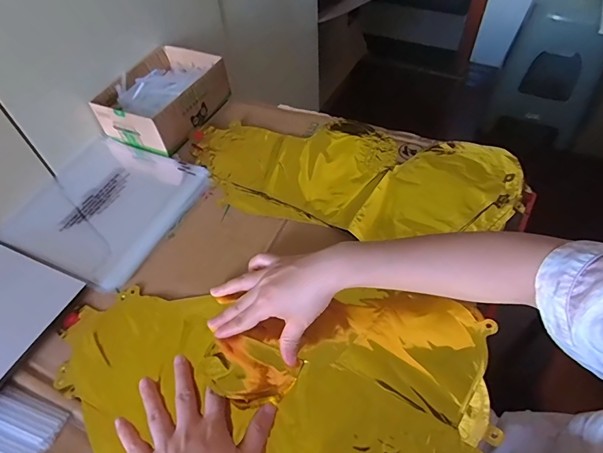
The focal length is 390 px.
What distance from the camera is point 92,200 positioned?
1.813 feet

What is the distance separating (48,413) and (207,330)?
0.540ft

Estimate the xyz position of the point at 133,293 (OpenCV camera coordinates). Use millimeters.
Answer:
(-196, 77, 455)

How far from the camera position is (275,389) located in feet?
1.240

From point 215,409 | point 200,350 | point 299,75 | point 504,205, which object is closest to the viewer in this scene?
point 215,409

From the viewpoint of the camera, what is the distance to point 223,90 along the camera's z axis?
0.666 meters

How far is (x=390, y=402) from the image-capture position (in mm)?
373

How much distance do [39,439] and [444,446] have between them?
37.1 cm

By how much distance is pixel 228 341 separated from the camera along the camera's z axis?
41.5 cm

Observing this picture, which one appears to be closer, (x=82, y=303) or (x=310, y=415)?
(x=310, y=415)

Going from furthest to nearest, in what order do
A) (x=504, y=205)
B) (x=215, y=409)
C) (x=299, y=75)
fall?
(x=299, y=75)
(x=504, y=205)
(x=215, y=409)

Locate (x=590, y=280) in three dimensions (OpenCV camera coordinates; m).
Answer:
(0.228, 0.042, 0.309)

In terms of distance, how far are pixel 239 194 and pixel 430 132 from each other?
192.0 cm

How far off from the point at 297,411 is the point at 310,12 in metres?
1.231

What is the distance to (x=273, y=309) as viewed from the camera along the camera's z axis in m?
0.384

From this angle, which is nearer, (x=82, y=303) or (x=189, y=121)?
(x=82, y=303)

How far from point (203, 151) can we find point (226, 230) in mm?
156

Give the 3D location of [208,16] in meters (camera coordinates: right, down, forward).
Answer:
(-0.187, -0.423, 0.787)

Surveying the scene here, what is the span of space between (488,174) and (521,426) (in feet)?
1.072

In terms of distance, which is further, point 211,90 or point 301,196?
point 211,90

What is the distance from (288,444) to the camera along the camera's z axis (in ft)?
1.172

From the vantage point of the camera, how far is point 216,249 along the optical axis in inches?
19.56

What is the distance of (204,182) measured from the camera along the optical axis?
0.565m
